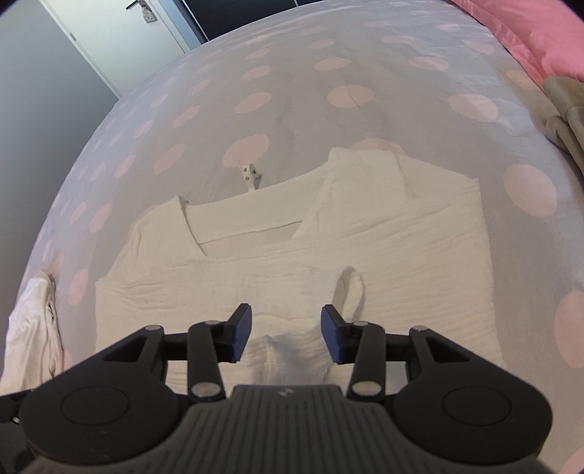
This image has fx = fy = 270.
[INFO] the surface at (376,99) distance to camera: 33.3 cm
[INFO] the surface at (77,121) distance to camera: 151.0 cm
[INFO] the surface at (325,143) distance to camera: 31.7 cm
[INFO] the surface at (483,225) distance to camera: 19.9 cm
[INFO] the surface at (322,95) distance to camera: 37.9 cm
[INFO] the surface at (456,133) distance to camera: 25.9 cm
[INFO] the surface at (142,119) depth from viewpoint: 67.1 cm
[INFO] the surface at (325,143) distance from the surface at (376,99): 11.4 cm
